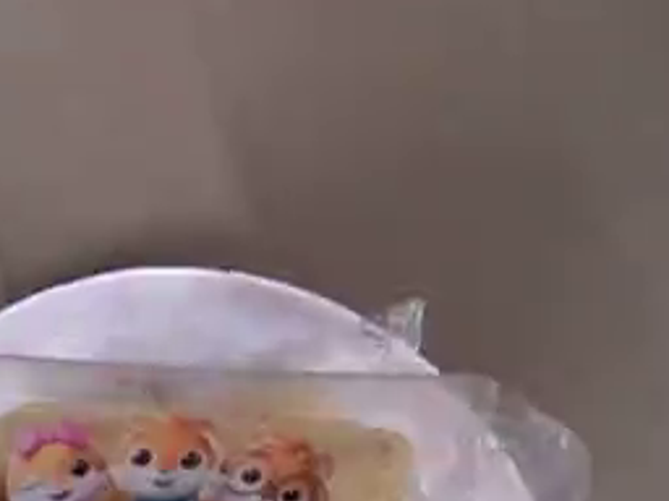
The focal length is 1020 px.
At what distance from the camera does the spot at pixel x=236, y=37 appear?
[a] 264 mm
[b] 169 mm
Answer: a
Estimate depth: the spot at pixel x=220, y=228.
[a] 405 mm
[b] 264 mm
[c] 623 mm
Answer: b
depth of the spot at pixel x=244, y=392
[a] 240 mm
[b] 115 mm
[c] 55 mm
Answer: a
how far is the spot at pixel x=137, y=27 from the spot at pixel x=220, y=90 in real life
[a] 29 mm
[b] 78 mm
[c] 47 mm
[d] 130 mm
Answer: a
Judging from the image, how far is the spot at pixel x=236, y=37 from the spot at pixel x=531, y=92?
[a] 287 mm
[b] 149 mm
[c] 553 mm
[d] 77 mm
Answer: d
